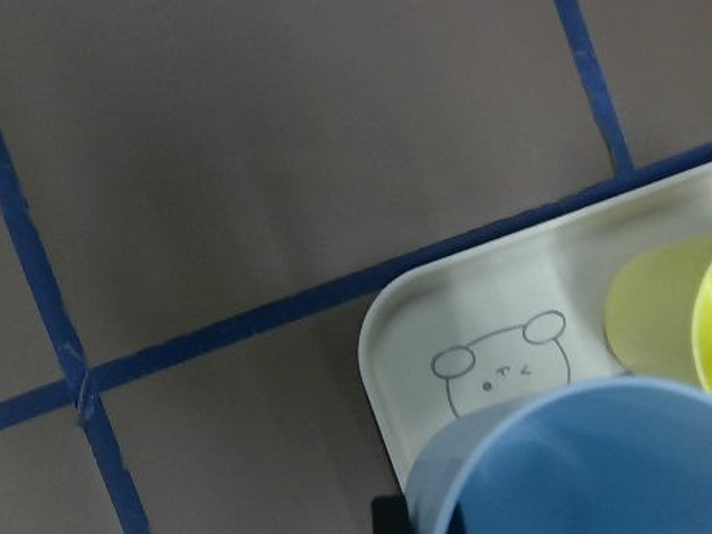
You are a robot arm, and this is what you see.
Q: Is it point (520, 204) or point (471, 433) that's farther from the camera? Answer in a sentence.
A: When point (520, 204) and point (471, 433) are compared by camera distance, the farther is point (520, 204).
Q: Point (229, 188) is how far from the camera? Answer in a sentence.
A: From the viewpoint of this photo, point (229, 188) is 28.8 cm away.
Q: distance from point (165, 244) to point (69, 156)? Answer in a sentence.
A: The estimated distance from point (69, 156) to point (165, 244) is 4.9 cm.
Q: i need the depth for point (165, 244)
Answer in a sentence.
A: Point (165, 244) has a depth from the camera of 28.6 cm.
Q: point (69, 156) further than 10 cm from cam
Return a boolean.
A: True
